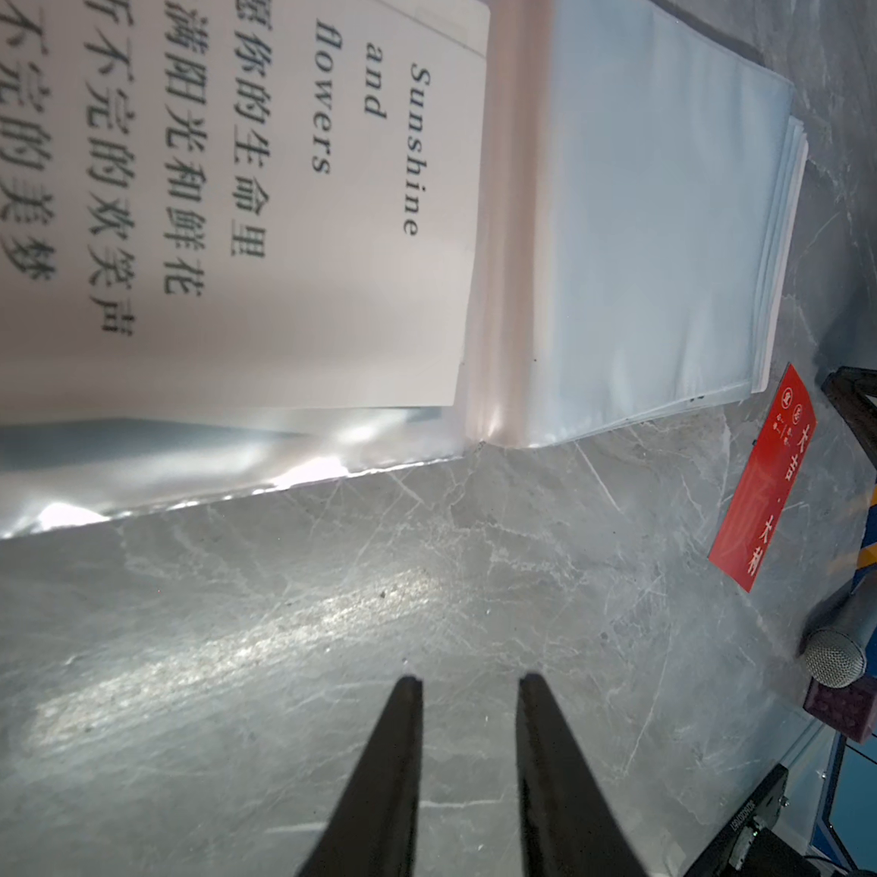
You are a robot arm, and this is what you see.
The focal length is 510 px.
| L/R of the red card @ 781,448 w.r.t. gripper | Right. |
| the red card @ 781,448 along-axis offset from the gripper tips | 26.6cm. |
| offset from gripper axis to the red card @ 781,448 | Right by 22.9cm, down by 10.5cm. |
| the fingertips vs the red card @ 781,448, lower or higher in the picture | Lower. |
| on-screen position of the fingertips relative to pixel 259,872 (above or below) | Above. |
